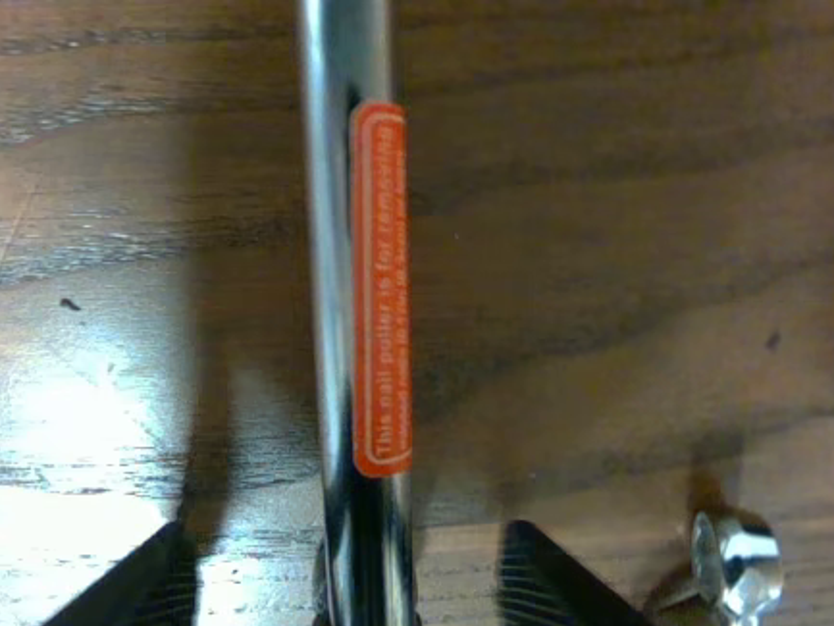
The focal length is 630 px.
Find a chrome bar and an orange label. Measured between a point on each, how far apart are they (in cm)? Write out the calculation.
Chrome bar: pixel (378, 532), depth ≈ 6.7 cm
Orange label: pixel (378, 122), depth ≈ 6.1 cm
Difference in the image plane ≈ 4.2 cm
Depth difference = 6.7 - 6.1 = 0.6 cm
Total distance = sqrt(difference in the image plane^2 + depth difference^2) = sqrt(4.2^2 + 0.6^2) = 4.2 cm
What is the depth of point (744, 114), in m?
0.082
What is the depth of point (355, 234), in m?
0.062
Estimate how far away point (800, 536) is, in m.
0.106
